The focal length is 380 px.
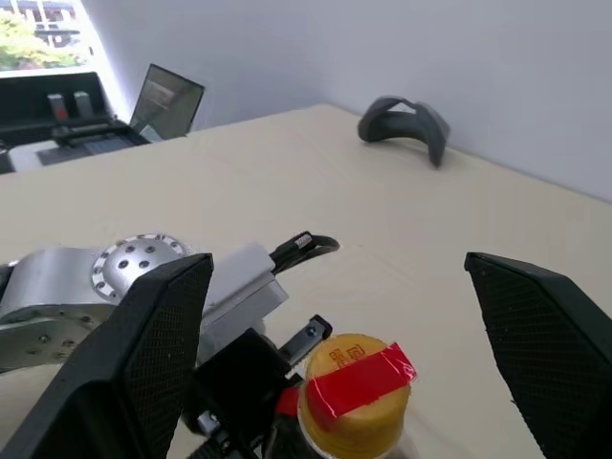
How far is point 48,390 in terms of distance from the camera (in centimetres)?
5.7

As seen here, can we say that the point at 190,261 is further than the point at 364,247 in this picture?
No

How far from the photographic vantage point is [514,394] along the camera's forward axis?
81 mm

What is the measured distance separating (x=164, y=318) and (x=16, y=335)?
0.565ft

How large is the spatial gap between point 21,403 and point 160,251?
0.567 ft

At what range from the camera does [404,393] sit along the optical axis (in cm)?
11.2

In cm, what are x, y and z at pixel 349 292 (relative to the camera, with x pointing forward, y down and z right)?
(37.6, 6.3, 4.7)

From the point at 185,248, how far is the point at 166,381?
0.178 m

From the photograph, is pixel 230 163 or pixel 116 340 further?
pixel 230 163

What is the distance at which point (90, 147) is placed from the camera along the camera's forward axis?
86.9cm

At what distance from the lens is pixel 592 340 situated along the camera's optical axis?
6.2cm

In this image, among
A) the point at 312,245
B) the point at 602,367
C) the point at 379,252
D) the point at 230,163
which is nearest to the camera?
the point at 602,367

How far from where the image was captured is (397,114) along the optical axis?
642 mm

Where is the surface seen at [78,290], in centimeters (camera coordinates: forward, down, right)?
(19.8, 3.2, -12.0)

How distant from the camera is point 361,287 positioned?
0.382m

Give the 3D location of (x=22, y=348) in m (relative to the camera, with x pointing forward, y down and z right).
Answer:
(0.196, 0.063, -0.149)

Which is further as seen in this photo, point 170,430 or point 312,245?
point 312,245

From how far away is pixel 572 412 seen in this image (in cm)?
6.5

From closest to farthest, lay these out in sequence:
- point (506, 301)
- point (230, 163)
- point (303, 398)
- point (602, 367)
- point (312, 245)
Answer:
1. point (602, 367)
2. point (506, 301)
3. point (303, 398)
4. point (312, 245)
5. point (230, 163)

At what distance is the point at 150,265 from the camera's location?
213 millimetres

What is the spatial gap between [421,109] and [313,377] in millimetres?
560

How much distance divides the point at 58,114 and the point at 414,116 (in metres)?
1.384
